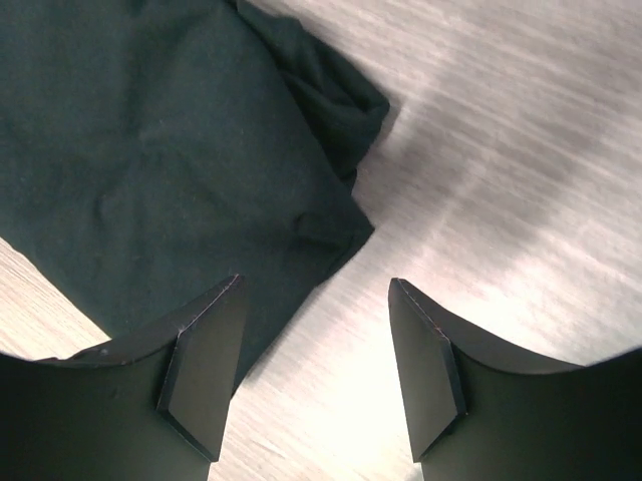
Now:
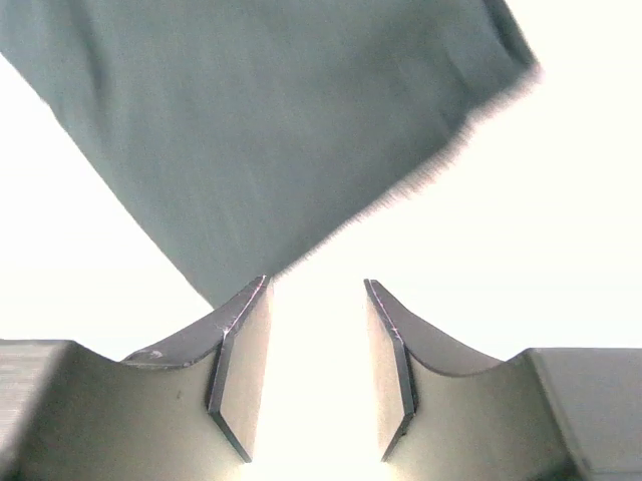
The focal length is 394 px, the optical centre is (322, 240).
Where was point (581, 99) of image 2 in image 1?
out of view
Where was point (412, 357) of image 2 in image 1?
on the gripper
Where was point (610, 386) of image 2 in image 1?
on the gripper
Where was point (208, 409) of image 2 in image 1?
on the gripper
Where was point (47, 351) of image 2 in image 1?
on the gripper
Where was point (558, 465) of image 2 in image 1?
on the gripper
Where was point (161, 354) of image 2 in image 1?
on the gripper
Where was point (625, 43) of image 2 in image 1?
out of view
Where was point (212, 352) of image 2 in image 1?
on the gripper
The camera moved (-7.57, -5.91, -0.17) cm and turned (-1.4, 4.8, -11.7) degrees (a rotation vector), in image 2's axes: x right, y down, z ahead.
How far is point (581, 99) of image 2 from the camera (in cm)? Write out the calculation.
Match in image 1: out of view, so can't triangulate
Depth ≈ 16.2 cm
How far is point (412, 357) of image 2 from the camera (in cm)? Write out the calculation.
Match in image 1: it moves with the camera, so can't triangulate
Depth ≈ 7.5 cm
